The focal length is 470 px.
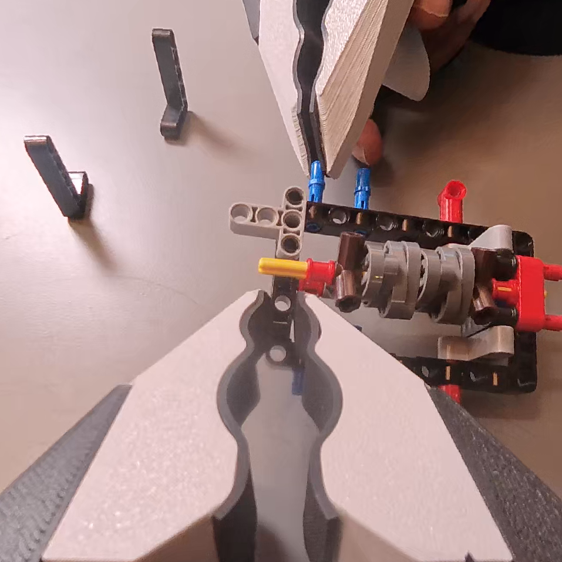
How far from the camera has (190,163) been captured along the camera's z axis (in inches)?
9.06

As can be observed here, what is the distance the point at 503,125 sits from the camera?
0.247m

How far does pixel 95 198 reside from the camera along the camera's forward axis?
21.7cm

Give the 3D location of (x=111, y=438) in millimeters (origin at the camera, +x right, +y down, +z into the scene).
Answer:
(-30, 29, 80)

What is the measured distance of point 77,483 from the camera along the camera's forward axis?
0.234ft

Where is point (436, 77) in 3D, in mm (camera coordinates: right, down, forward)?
(82, -103, 266)

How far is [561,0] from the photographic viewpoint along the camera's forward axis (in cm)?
27.4

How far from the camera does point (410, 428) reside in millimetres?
83

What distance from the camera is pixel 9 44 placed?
279 millimetres

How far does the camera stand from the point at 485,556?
6.0 centimetres

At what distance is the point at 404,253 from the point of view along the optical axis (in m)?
0.138
